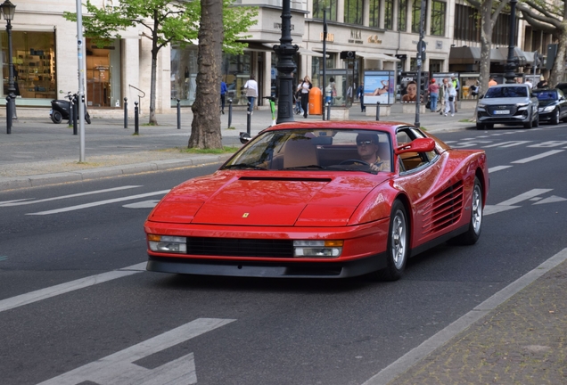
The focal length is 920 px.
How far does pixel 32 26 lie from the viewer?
3828cm

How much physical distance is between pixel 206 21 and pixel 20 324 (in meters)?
15.9

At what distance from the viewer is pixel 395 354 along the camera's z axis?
5391 millimetres

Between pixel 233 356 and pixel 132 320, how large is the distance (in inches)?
45.2

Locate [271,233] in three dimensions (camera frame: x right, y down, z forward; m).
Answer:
(-0.09, 0.30, 6.74)

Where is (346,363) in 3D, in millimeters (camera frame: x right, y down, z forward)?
(355, 964, 5215)

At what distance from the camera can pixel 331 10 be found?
59.8 metres

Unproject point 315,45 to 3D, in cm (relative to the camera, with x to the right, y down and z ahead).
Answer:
(198, -916, 5769)

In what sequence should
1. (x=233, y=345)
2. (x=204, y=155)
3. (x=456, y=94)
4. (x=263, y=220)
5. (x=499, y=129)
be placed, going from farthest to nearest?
(x=456, y=94) → (x=499, y=129) → (x=204, y=155) → (x=263, y=220) → (x=233, y=345)

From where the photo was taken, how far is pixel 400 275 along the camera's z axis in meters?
7.59

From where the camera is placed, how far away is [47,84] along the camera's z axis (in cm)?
3909

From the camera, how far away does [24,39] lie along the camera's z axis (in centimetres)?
3875

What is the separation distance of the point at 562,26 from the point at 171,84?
914 inches

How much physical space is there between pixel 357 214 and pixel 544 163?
13.8 metres

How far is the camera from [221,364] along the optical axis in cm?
522

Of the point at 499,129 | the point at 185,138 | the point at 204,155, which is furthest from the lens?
the point at 499,129

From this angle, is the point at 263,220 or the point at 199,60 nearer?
the point at 263,220

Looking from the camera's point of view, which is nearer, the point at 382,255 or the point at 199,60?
the point at 382,255

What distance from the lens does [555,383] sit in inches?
177

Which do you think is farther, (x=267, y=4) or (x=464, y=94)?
(x=464, y=94)

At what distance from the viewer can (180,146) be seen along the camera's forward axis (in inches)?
909

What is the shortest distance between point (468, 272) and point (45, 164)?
1199cm

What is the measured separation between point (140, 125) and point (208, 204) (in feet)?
88.0
